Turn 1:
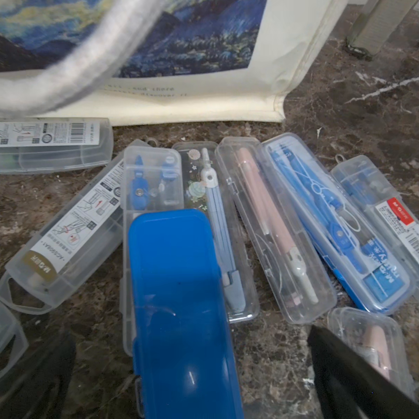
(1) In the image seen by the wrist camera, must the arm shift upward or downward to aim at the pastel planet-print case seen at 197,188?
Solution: up
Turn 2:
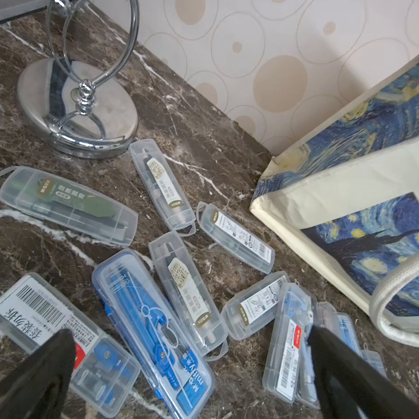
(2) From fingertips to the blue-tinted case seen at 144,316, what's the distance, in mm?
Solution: 146
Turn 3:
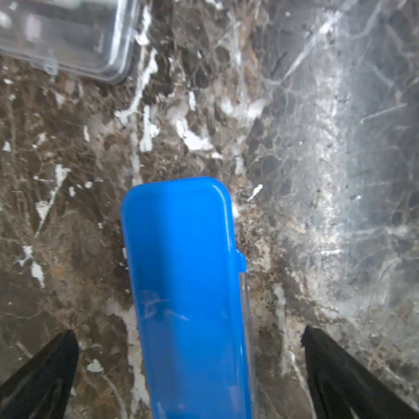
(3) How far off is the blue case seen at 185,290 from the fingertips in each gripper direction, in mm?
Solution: left by 3, then up by 14, then forward by 13
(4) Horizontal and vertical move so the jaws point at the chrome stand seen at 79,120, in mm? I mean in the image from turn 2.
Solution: left by 135, then up by 49
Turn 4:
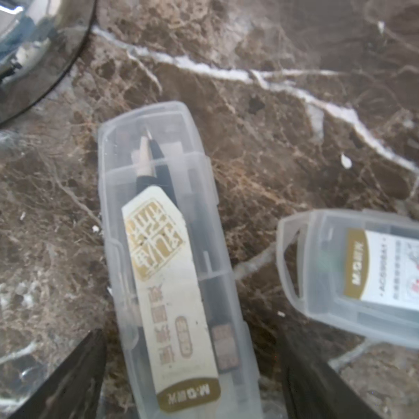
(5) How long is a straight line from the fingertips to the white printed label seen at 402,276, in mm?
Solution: 84
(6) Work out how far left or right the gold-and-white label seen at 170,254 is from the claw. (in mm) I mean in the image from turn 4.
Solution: left by 8
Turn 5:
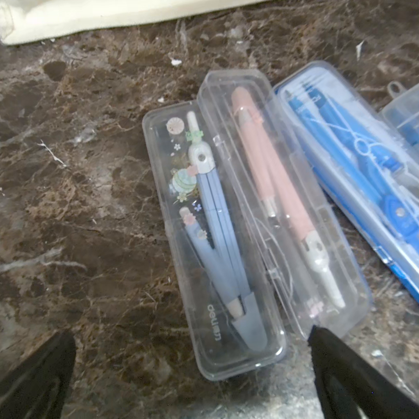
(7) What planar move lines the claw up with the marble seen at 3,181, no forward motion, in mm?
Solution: left by 117, then up by 37
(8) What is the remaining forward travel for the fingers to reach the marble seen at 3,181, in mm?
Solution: 75
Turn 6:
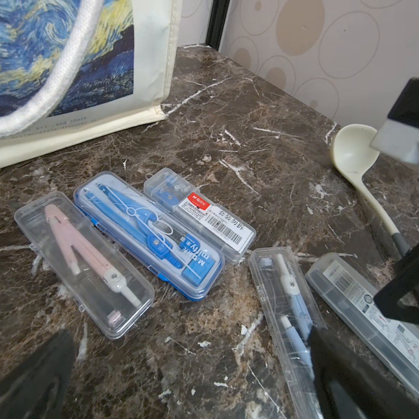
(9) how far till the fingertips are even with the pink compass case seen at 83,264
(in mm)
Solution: 90
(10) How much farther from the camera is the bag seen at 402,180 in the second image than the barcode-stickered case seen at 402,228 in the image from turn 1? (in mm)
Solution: 60
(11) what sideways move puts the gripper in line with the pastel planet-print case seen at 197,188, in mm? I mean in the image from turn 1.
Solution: right by 6
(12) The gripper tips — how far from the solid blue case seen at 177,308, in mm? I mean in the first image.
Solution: 34
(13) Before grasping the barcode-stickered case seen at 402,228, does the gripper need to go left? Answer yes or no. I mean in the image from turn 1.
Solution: no
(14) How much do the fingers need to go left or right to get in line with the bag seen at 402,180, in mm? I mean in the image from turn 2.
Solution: right by 230
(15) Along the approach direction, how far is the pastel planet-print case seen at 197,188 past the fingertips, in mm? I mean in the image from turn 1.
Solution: 112
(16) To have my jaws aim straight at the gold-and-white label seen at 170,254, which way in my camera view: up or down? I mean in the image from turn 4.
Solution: up
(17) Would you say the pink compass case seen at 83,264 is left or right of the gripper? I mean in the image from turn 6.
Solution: left
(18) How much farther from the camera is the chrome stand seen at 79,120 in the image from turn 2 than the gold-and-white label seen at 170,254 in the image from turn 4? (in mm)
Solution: 197
